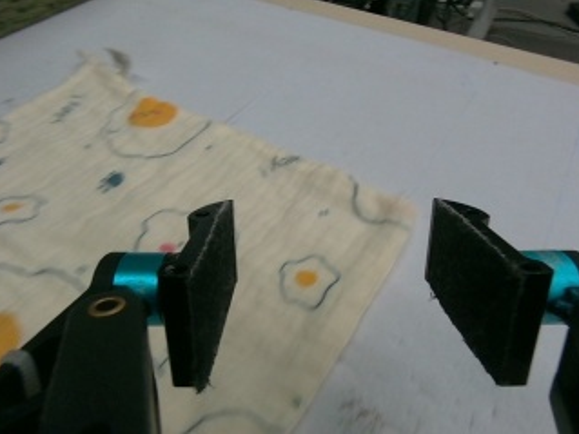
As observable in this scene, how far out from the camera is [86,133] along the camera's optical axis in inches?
10.69

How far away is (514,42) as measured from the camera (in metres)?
1.61

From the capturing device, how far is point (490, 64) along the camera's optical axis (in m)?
0.31

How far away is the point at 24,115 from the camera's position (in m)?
0.29

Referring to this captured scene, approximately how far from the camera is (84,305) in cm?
6.9

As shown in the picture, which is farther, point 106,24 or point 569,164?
point 106,24

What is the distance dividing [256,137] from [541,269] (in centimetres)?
21.4

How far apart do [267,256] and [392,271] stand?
0.205 feet

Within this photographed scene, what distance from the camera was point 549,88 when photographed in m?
0.29

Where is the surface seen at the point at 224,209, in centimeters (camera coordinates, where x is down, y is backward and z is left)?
(-0.2, -10.5, 1.7)

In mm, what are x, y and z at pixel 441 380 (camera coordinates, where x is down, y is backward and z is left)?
(66, -159, -62)

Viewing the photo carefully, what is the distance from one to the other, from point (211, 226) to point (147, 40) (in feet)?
1.09

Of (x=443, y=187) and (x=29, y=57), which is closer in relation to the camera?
(x=443, y=187)

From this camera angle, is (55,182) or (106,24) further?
(106,24)

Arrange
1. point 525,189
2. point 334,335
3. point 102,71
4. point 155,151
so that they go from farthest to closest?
point 102,71, point 155,151, point 525,189, point 334,335

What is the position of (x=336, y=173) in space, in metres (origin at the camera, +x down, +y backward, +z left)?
(-0.026, -0.238, -0.028)

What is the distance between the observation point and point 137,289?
78mm

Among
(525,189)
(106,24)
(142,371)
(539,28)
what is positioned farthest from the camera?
(539,28)

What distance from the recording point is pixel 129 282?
0.08m

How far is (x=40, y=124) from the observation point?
0.28 meters

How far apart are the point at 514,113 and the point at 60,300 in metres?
0.30

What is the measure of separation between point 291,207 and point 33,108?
0.22 m

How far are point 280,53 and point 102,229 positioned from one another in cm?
20.9
